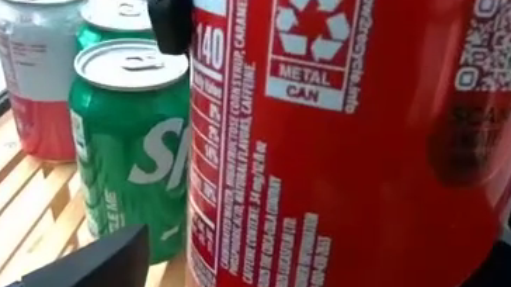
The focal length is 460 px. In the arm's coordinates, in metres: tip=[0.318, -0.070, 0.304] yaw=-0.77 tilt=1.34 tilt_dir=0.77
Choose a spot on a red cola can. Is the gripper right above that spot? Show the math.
Red cola can: pixel (385, 18)
Where the gripper would land: below the picture
Error right in the picture ≈ -0.003 m
Error up in the picture ≈ -0.023 m (measured in the arm's xy plane; from this camera angle, the point appears above the landing spot)
Picture right, in the arm's axes = (cos(yaw), sin(yaw)) = (cos(-0.77), sin(-0.77)) = (0.718, -0.696)
Picture up, in the arm's axes = (-sin(yaw), cos(yaw)) = (0.696, 0.718)
Move = error right × picture right + error up × picture up = -0.003 × (0.718, -0.696) + (-0.023) × (0.696, 0.718) = (-0.018, -0.014) m
Goal = tip + move = (0.318, -0.070) + (-0.018, -0.014) = (0.300, -0.084) m
Length of the move = √((-0.018)² + (-0.014)²) = 0.023 m
Lined up (within 0.02 m)? 0.023 ≥ 0.02, so no
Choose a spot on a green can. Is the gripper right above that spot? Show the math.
Green can: pixel (129, 97)
Where the gripper would land: below the picture
Error right in the picture ≈ -0.073 m
Error up in the picture ≈ 0.110 m
Picture right, in the arm's axes = (cos(yaw), sin(yaw)) = (cos(-0.77), sin(-0.77)) = (0.718, -0.696)
Picture up, in the arm's axes = (-sin(yaw), cos(yaw)) = (0.696, 0.718)
Move = error right × picture right + error up × picture up = -0.073 × (0.718, -0.696) + 0.110 × (0.696, 0.718) = (0.024, 0.130) m
Goal = tip + move = (0.318, -0.070) + (0.024, 0.130) = (0.342, 0.060) m
Length of the move = √(0.024² + 0.130²) = 0.132 m
Lined up (within 0.02 m)? 0.132 ≥ 0.02, so no
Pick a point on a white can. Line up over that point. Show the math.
White can: pixel (38, 2)
Where the gripper would land: below the picture
Error right in the picture ≈ -0.154 m
Error up in the picture ≈ 0.208 m
Picture right, in the arm's axes = (cos(yaw), sin(yaw)) = (cos(-0.77), sin(-0.77)) = (0.718, -0.696)
Picture up, in the arm's axes = (-sin(yaw), cos(yaw)) = (0.696, 0.718)
Move = error right × picture right + error up × picture up = -0.154 × (0.718, -0.696) + 0.208 × (0.696, 0.718) = (0.034, 0.257) m
Goal = tip + move = (0.318, -0.070) + (0.034, 0.257) = (0.352, 0.187) m
Length of the move = √(0.034² + 0.257²) = 0.259 m
Lined up before the move (within 0.02 m)? 0.259 ≥ 0.02, so no
